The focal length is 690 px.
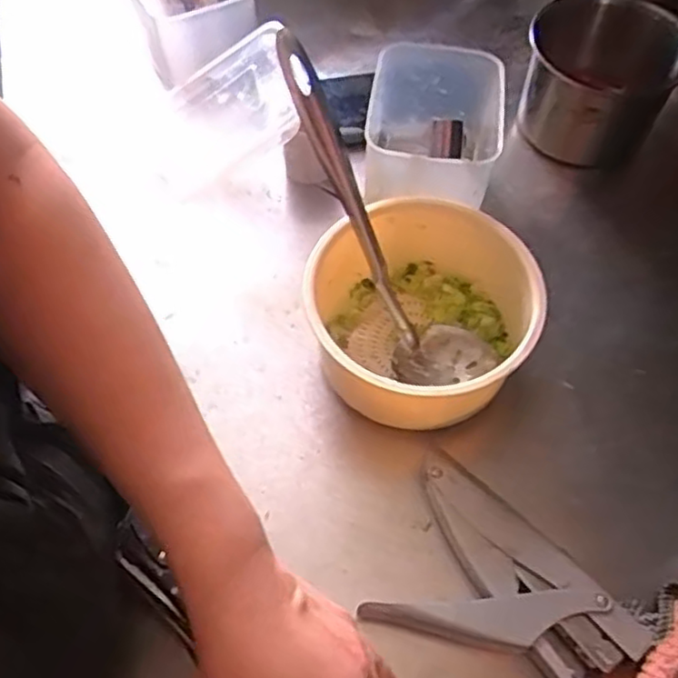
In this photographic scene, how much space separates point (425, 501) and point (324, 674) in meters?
0.143

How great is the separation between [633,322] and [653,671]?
224mm

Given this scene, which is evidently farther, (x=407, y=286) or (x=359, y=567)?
(x=407, y=286)

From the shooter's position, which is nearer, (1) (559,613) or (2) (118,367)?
(2) (118,367)

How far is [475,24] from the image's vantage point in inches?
25.47

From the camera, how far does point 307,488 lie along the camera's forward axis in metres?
0.429

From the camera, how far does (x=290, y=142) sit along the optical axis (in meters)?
0.529

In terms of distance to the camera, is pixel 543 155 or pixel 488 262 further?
pixel 543 155

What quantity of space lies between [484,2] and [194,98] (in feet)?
1.043

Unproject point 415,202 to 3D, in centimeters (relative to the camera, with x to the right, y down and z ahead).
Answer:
(5.1, -9.0, 45.5)

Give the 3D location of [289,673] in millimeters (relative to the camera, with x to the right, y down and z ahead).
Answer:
(-21, 140, 287)

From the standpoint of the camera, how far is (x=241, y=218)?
543mm

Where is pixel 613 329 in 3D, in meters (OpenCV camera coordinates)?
(0.188, -0.007, 0.472)

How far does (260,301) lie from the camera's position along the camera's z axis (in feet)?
1.626

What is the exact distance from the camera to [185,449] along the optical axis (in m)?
0.294

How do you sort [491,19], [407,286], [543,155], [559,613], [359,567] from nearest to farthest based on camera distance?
[559,613], [359,567], [407,286], [543,155], [491,19]

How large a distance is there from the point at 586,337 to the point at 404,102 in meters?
0.233

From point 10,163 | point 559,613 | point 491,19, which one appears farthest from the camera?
point 491,19

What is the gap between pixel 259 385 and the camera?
18.28 inches

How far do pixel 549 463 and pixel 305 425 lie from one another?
0.157 metres

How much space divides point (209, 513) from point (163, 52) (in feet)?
1.401

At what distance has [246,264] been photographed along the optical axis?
1.707ft

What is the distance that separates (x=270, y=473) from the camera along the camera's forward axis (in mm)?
434
